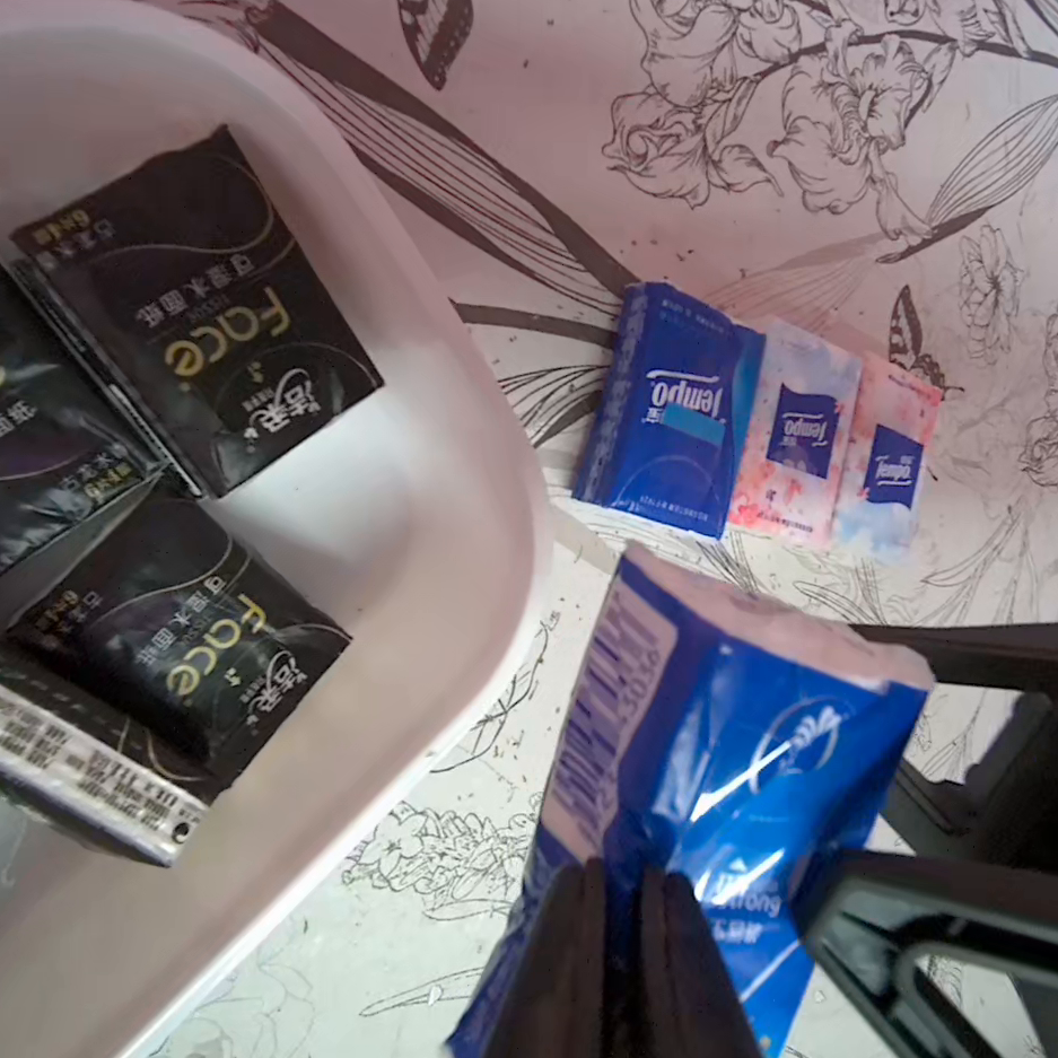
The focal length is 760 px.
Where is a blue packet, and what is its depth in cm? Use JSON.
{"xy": [665, 444], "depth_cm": 24.9}
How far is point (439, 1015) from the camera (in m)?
0.256
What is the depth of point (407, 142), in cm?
22.9
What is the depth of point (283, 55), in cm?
21.0
